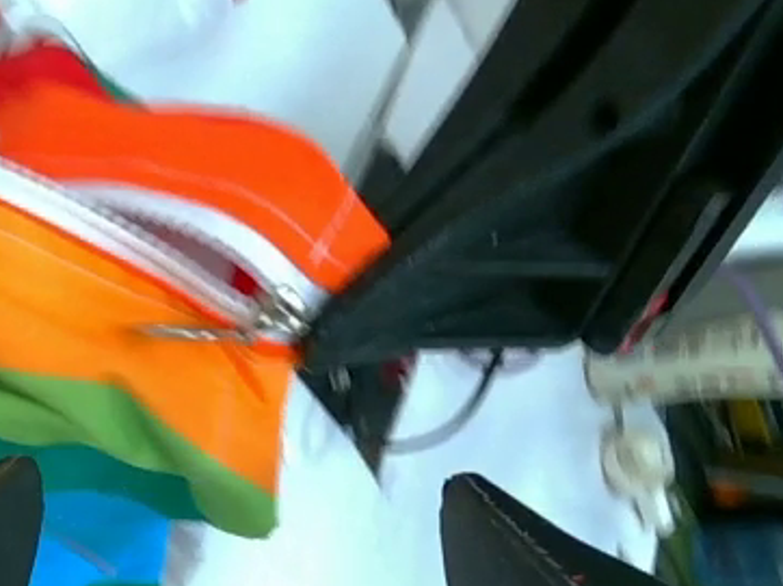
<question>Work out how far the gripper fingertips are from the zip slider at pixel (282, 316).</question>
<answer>Approx. 4.9 centimeters.</answer>
